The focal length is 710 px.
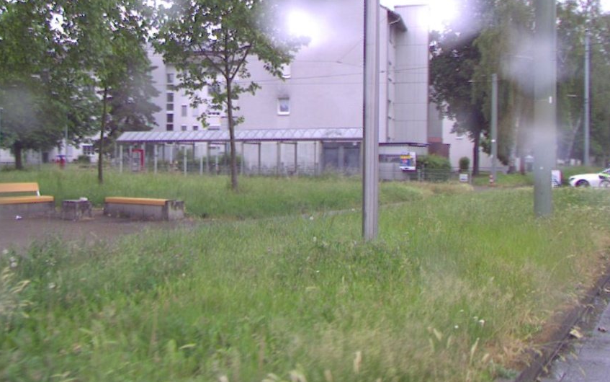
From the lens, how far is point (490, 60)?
48.8 metres

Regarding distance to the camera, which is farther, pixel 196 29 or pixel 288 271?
pixel 196 29

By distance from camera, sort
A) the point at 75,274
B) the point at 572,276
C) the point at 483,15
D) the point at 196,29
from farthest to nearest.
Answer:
the point at 483,15 > the point at 196,29 > the point at 572,276 > the point at 75,274

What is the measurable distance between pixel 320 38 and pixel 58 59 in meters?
34.4

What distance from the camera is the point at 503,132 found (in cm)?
4976

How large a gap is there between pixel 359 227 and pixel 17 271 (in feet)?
17.3

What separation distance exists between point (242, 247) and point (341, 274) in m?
1.28

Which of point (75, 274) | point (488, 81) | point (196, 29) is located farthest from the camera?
point (488, 81)

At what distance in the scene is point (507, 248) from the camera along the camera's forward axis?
893 cm

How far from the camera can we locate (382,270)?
7893mm

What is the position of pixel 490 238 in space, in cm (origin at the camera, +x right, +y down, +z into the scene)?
(233, 57, 953)

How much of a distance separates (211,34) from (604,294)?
57.1ft

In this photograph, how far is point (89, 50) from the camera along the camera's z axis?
1695 centimetres

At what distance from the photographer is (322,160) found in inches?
1746

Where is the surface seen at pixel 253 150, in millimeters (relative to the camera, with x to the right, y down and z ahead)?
(-3854, -2838, 52789)

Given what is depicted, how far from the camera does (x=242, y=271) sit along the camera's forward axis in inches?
284

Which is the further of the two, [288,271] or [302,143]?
[302,143]

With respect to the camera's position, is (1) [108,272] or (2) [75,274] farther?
(1) [108,272]

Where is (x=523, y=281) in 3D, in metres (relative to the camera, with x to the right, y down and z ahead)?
(2.10, 0.84, 7.29)

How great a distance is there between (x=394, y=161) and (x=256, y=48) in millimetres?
23033

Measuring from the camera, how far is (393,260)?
7.14 metres

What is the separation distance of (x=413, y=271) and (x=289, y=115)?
44.8 metres

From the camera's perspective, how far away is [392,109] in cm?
5383
